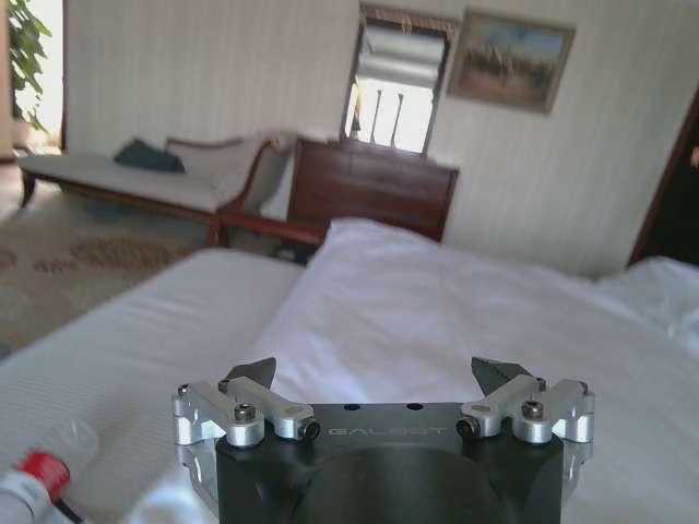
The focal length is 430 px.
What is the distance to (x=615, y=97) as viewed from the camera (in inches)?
123.23

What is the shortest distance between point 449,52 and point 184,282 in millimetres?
2775

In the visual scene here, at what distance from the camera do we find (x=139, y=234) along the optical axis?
2.981 metres

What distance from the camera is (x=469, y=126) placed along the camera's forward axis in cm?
329.6

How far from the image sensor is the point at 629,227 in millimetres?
3351

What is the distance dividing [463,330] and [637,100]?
10.546ft

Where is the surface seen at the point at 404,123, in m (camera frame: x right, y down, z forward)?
(0.400, -1.115, 3.322)

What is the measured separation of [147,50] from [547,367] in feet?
12.422

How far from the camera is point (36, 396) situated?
704mm

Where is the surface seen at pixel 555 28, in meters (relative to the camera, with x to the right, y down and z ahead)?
(1.444, -1.712, 3.055)

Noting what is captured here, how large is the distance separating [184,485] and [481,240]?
3.356 metres

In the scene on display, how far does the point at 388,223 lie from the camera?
313.3 cm

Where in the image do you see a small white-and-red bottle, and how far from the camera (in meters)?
[32,486], 0.485 meters

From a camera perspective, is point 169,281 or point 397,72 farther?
point 397,72

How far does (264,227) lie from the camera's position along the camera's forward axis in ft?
5.483

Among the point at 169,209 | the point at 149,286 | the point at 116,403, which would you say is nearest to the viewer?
the point at 116,403

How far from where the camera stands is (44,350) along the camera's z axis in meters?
0.829

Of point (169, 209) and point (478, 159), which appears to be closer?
point (169, 209)
